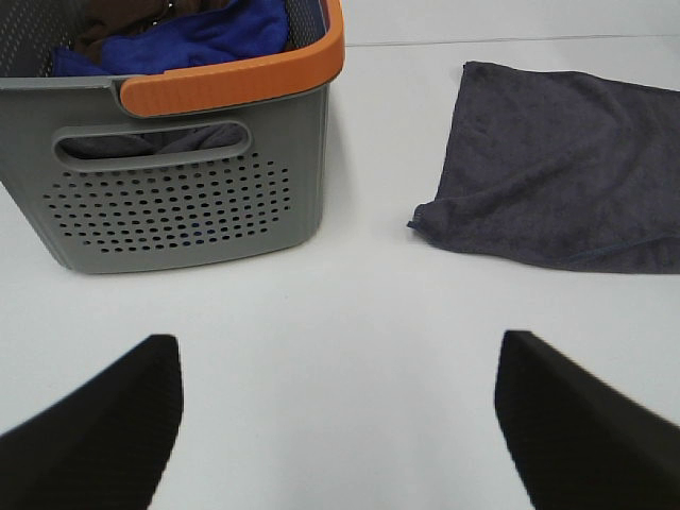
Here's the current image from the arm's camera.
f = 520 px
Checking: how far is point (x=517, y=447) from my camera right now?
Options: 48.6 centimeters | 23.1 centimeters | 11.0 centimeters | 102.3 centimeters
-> 11.0 centimeters
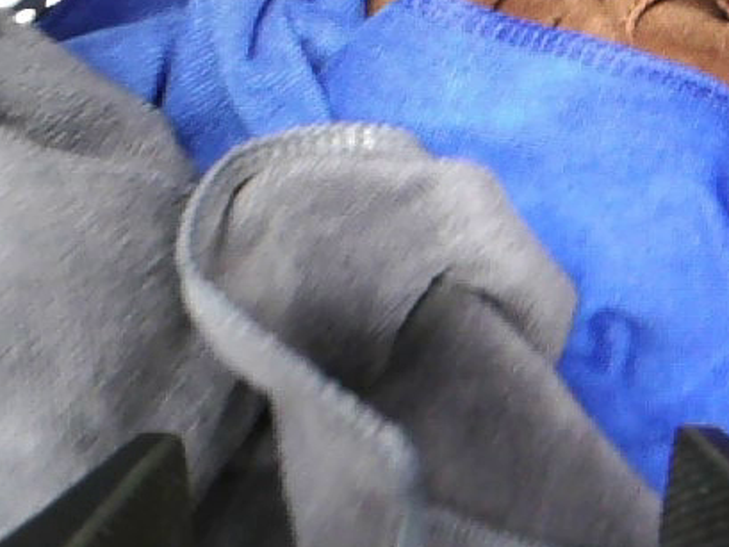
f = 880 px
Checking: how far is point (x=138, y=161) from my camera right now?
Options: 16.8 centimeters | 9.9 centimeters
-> 16.8 centimeters
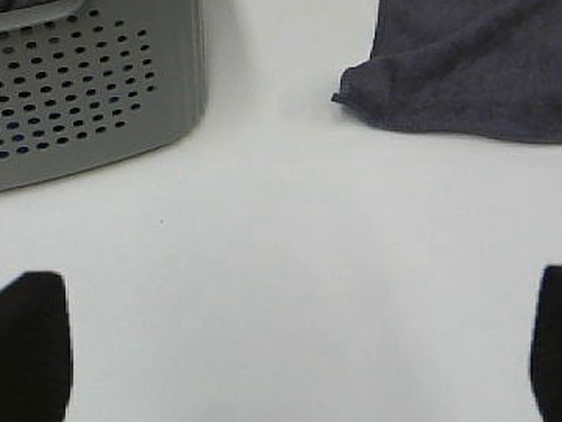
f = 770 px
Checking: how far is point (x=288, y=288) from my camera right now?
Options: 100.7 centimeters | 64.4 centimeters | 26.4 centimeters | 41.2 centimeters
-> 41.2 centimeters
